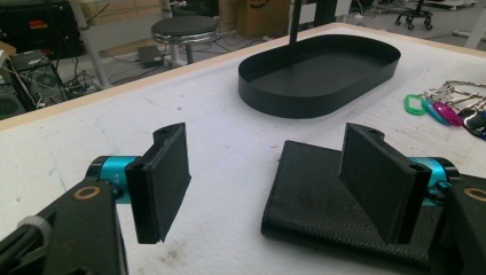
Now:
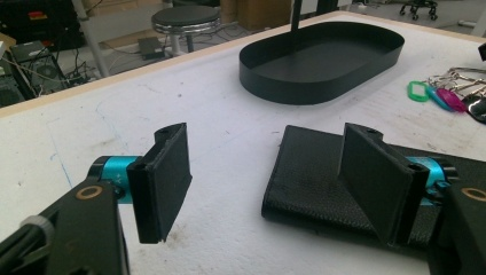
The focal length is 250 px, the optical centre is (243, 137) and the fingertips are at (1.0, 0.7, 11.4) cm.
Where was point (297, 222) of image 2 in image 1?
[296, 240]
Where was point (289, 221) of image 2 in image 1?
[288, 239]
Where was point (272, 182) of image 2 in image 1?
[271, 199]
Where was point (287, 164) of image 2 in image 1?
[286, 180]
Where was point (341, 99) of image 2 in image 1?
[338, 112]
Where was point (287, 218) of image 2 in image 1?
[286, 236]
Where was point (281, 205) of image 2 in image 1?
[281, 223]
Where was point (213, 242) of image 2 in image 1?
[213, 260]
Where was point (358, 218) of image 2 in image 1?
[357, 236]
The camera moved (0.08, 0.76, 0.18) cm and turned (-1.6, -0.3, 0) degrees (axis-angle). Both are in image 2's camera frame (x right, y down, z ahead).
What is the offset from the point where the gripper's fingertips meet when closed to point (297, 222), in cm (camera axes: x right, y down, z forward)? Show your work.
In image 1: (296, 240)
Lens distortion: small
Corrected for the turn = (296, 240) rotated by (1.6, 0.3, 0) degrees = (297, 232)
Shift in y = 232 - 222 = 10 px
Pixels from centre = 232 - 137 = 95 px
Depth = (focal length * move down - pixels from centre * move ahead) / shift = (250 * 0.76 - 95 * 0.18) / 10 = (190 - 17.1) / 10 = 172.9 / 10 = 17.3 cm
Right of the camera = (x - centre x) * depth / focal length = (297 - 243) * 17.3 / 250 = 3.7 cm
Down from the camera = (y - centre y) * depth / focal length = (222 - 137) * 17.3 / 250 = 5.9 cm
Offset = (right, down, depth) - fingertips = (3.7, 5.9, 17.3) - (1.0, 0.7, 11.4) = (2.7, 5.2, 5.9) cm
If I closed now, would that point be between the fingertips? no
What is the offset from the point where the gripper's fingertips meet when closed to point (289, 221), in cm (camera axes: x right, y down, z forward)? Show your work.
In image 1: (288, 239)
Lens distortion: small
Corrected for the turn = (288, 239) rotated by (1.6, 0.3, 0) degrees = (289, 231)
Shift in y = 231 - 221 = 10 px
Pixels from centre = 231 - 137 = 94 px
Depth = (focal length * move down - pixels from centre * move ahead) / shift = (250 * 0.76 - 94 * 0.18) / 10 = (190 - 16.92) / 10 = 173.08 / 10 = 17.3 cm
Right of the camera = (x - centre x) * depth / focal length = (289 - 243) * 17.3 / 250 = 3.2 cm
Down from the camera = (y - centre y) * depth / focal length = (221 - 137) * 17.3 / 250 = 5.8 cm
Offset = (right, down, depth) - fingertips = (3.2, 5.8, 17.3) - (1.0, 0.7, 11.4) = (2.2, 5.1, 5.9) cm
If I closed now, would that point be between the fingertips? no
